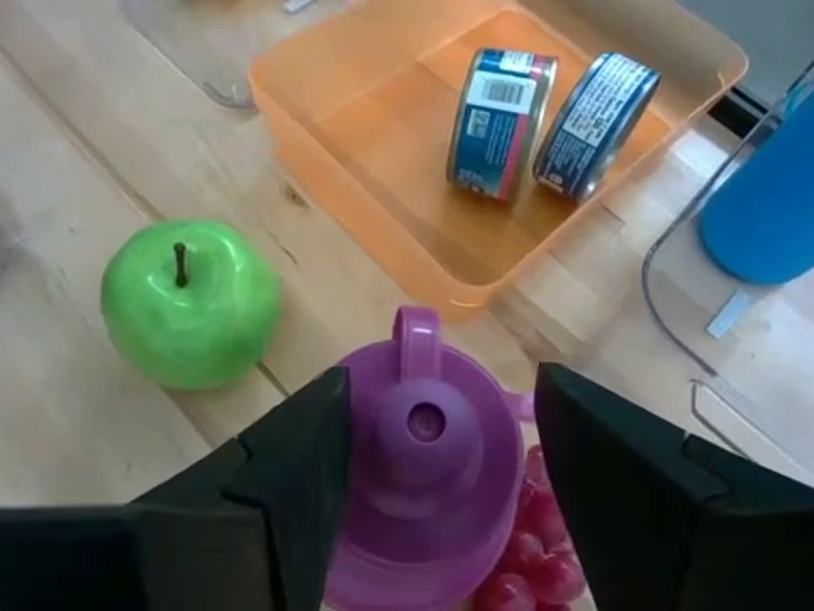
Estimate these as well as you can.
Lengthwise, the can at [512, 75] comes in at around 8 centimeters.
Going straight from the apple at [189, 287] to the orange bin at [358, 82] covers 20 centimeters.
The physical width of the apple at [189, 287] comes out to 8 centimeters.
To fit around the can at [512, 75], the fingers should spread 4 centimeters.
